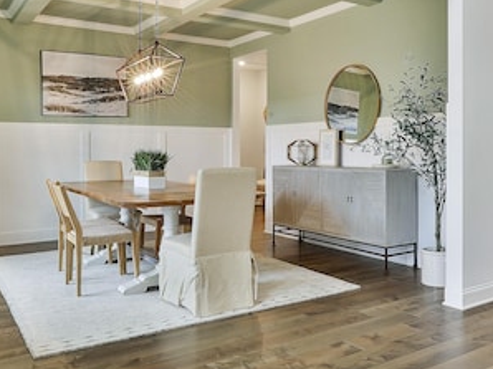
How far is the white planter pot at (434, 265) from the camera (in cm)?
409.4
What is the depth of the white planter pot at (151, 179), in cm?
439.3
